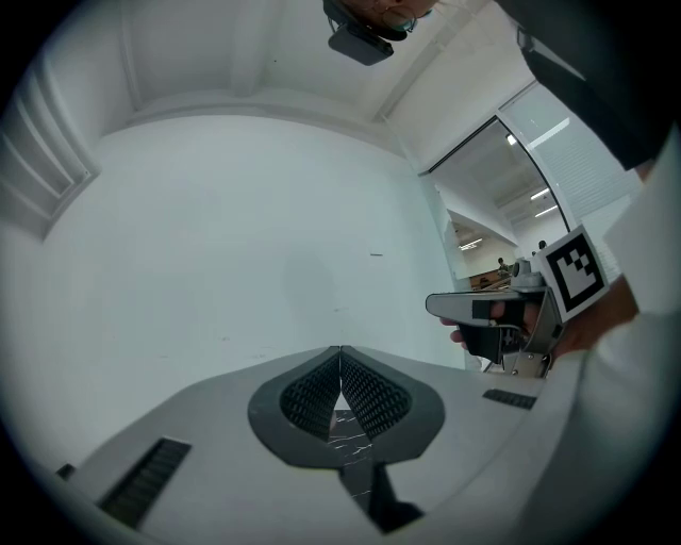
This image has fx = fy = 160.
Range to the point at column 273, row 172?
~29.2 inches
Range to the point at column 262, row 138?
~29.6 inches
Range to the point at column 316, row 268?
~28.9 inches
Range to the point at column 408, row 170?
~52.6 inches
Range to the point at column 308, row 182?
~32.2 inches
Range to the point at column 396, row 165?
~49.9 inches
